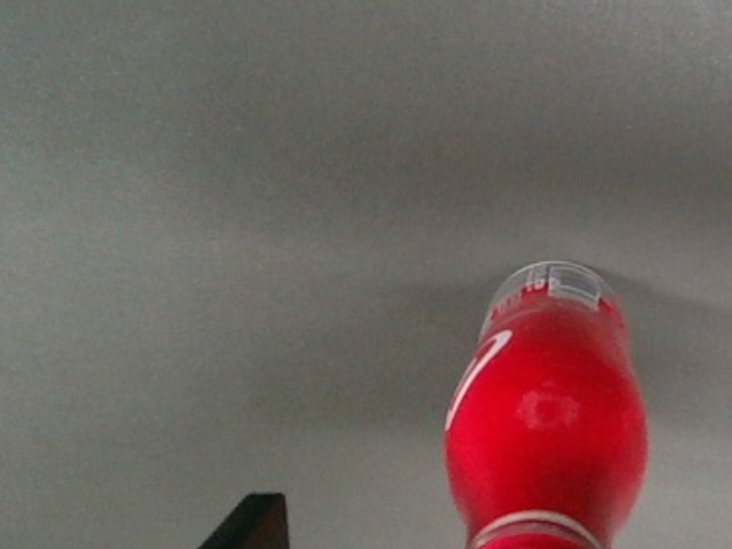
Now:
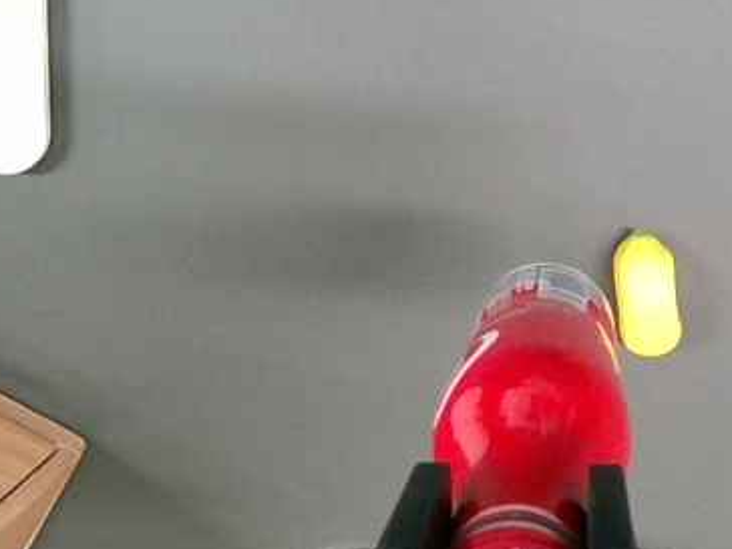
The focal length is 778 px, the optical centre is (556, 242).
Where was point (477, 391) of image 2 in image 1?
moved
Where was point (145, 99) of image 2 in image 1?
out of view
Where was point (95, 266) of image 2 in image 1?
out of view
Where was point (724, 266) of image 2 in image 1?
out of view
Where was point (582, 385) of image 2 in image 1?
moved
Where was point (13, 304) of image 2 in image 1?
out of view
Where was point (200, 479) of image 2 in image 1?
out of view
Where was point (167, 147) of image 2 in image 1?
out of view
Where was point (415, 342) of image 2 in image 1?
out of view
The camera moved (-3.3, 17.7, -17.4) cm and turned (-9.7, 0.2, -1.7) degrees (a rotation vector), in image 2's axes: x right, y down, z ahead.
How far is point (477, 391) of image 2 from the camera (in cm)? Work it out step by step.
Match in image 1: it moved, so can't triangulate
Estimated depth ≈ 18.7 cm
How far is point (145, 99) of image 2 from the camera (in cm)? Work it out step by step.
Match in image 1: out of view, so can't triangulate
Estimated depth ≈ 51.2 cm
